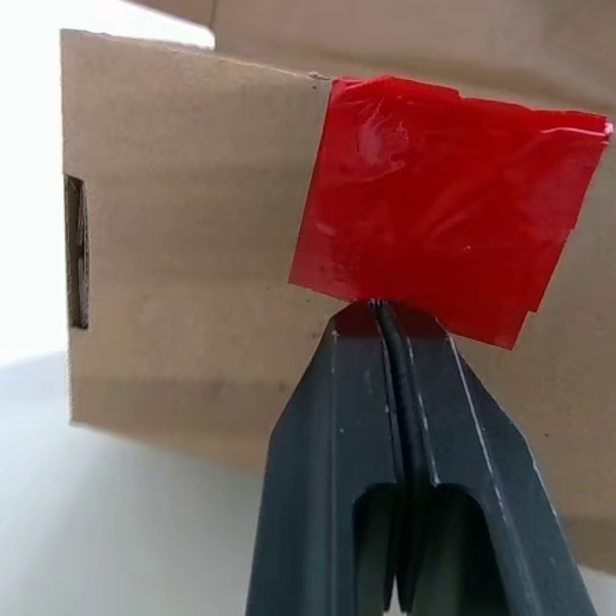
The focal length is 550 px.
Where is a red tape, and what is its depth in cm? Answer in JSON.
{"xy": [448, 207], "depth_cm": 8.8}
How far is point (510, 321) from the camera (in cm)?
9.2
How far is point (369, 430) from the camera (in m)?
0.062
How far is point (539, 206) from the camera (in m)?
0.085
